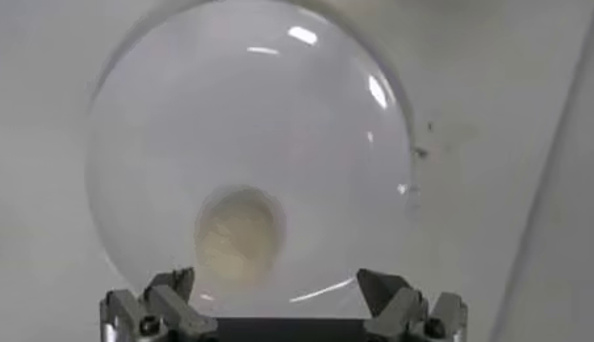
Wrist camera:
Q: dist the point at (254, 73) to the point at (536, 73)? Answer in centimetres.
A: 29.8
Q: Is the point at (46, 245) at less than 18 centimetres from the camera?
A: No.
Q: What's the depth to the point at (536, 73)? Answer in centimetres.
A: 47.9
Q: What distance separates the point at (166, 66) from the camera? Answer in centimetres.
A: 38.0
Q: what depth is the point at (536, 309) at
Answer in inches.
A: 18.8
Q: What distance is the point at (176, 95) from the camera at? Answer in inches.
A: 15.4
